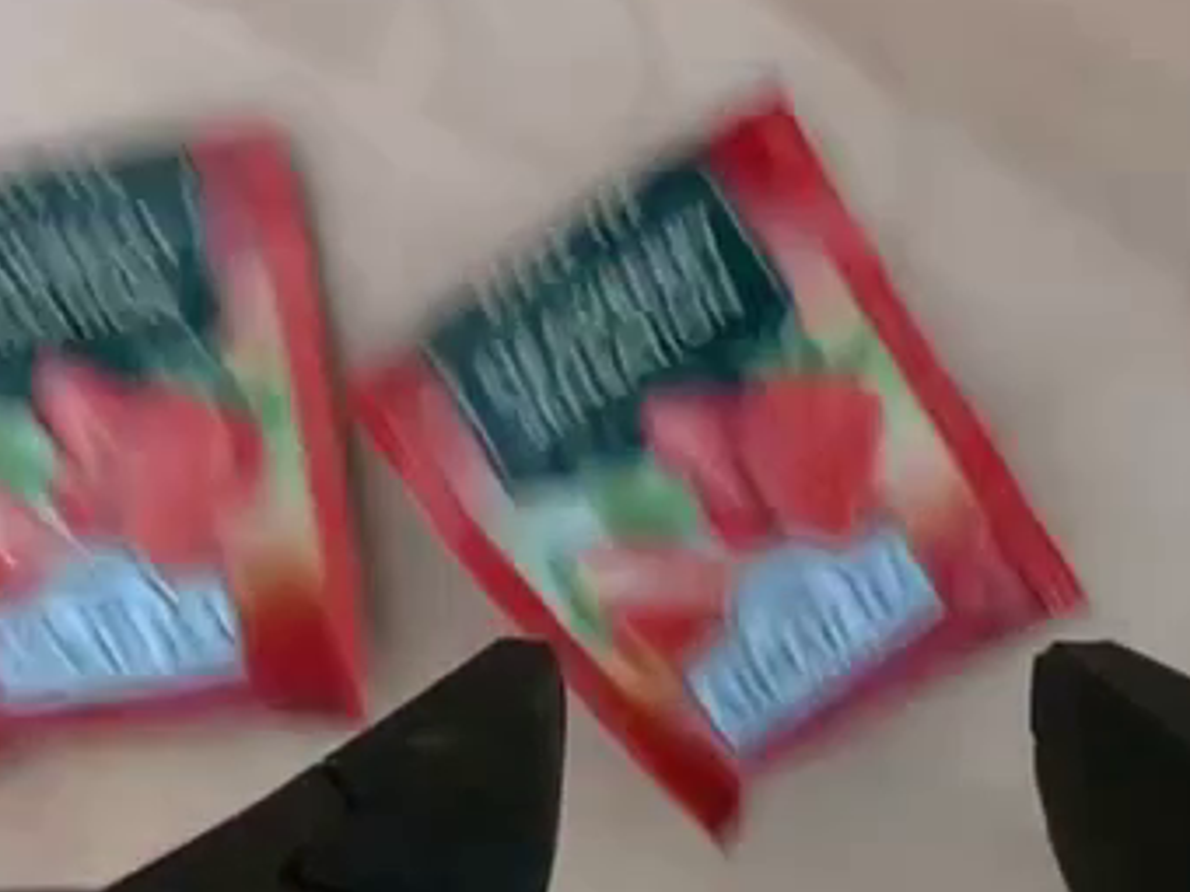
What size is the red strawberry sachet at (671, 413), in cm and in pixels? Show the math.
Physical size: about 7.2 cm
Opposite edges: (553, 230), (861, 706)
Apparent size = sqrt((861 - 553)^2 + (706 - 230)^2) = 567 px
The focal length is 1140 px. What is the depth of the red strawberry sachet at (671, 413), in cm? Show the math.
Distance from the camera = focal length * physical size / apparent size = 1140 * 7.2 / 567 = 14.5 cm
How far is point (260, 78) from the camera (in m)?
0.14
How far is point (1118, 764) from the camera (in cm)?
8.8
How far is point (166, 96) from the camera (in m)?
0.14
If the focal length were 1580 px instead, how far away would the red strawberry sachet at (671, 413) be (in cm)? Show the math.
Distance from the camera = focal length * physical size / apparent size = 1580 * 7.2 / 567 = 20.1 cm
